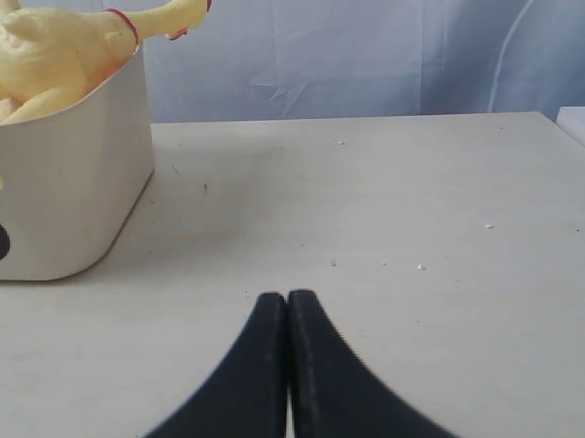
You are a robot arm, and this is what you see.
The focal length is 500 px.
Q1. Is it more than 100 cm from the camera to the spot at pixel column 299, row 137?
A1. No.

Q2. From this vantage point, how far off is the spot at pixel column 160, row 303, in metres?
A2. 0.40 m.

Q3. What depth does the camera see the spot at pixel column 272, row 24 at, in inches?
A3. 29 in.

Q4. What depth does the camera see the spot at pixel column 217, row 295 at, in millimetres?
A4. 403 mm.

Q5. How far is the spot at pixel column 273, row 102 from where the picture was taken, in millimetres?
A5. 799 mm.

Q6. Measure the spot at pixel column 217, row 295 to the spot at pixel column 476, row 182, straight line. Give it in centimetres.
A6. 31 cm.

